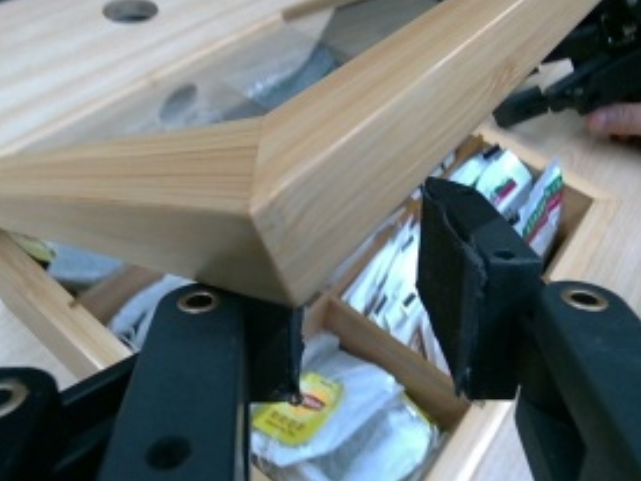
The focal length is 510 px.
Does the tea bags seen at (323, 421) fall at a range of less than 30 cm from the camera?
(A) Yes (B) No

(A)

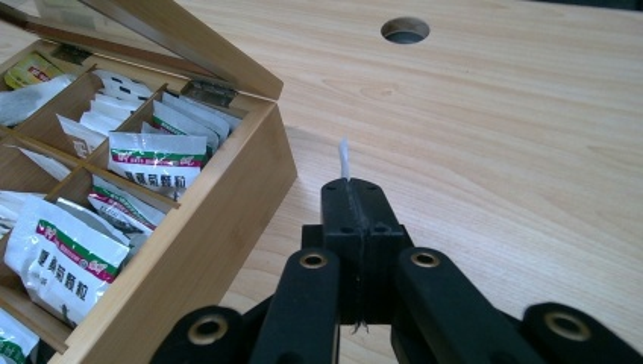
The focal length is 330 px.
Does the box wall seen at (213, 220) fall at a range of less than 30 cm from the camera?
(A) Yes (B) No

(A)

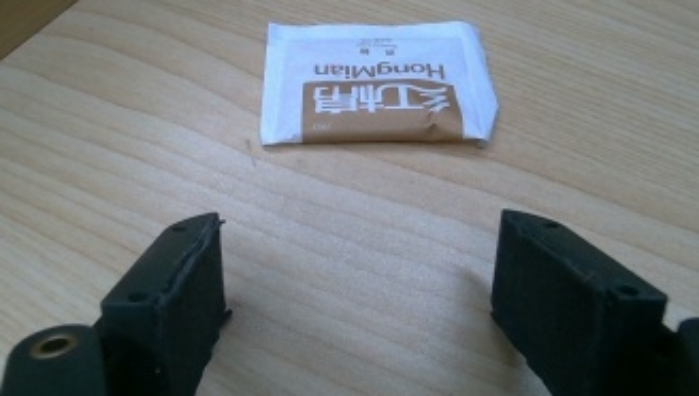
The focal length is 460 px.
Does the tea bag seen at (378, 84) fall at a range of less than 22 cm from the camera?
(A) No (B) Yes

(B)

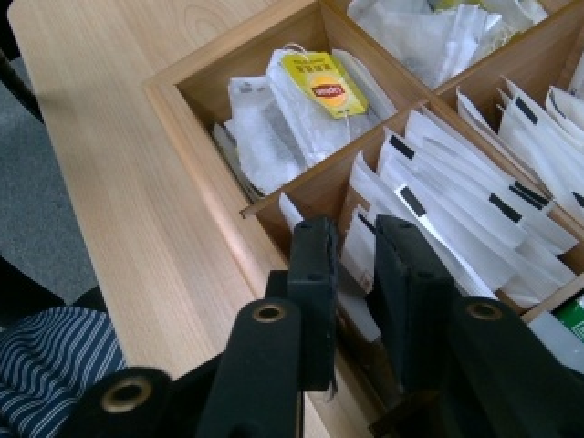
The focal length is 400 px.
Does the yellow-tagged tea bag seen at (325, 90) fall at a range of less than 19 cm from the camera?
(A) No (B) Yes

(B)

